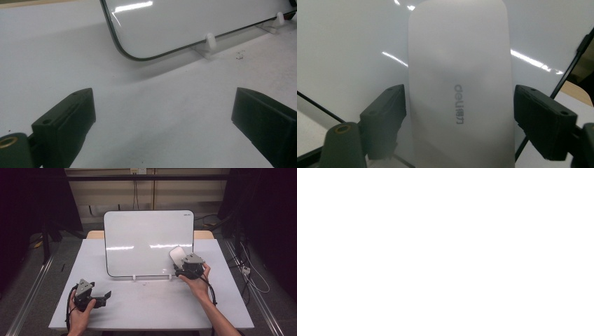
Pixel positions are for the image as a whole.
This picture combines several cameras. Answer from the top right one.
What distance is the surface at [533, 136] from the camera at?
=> 76 millimeters
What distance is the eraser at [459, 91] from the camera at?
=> 86 millimeters
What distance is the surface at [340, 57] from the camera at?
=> 130 millimeters
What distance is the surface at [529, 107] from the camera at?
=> 77 millimeters
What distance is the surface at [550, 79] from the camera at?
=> 104 millimeters
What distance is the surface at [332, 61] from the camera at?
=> 131 millimeters
